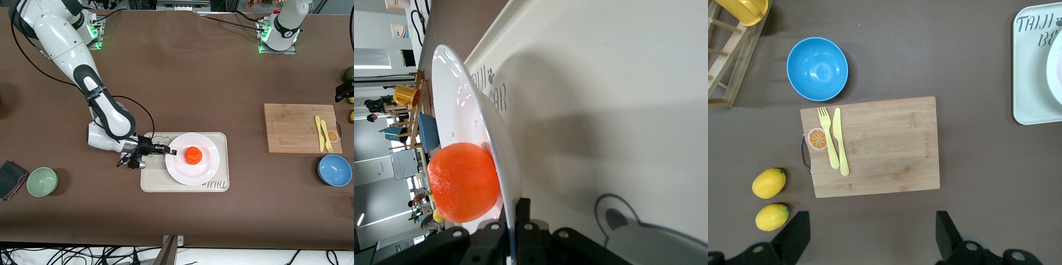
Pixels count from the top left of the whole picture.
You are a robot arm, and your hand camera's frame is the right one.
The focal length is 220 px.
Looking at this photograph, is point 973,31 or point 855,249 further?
point 855,249

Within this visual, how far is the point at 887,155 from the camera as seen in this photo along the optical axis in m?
0.541

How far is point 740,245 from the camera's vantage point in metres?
0.619

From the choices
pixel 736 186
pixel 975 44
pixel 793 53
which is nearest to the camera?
pixel 793 53

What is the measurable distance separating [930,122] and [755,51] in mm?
457

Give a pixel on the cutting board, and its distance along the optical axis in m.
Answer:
(874, 144), 0.537 m

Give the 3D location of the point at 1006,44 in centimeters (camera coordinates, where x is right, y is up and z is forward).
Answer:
(27.8, 20.9, 49.4)

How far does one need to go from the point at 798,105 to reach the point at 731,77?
6.42 inches

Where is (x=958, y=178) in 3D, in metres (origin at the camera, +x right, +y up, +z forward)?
(0.189, -0.116, 0.562)

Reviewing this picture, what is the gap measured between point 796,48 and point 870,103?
0.200 metres

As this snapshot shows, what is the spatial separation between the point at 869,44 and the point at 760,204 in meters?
0.520

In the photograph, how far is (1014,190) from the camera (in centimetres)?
56.3

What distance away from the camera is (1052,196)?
1.847ft

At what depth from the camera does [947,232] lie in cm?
11.9

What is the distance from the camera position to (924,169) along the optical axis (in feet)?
1.792

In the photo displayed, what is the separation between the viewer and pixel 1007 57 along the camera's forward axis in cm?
49.9

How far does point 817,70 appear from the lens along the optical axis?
0.505 m

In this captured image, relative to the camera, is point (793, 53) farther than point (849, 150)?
No
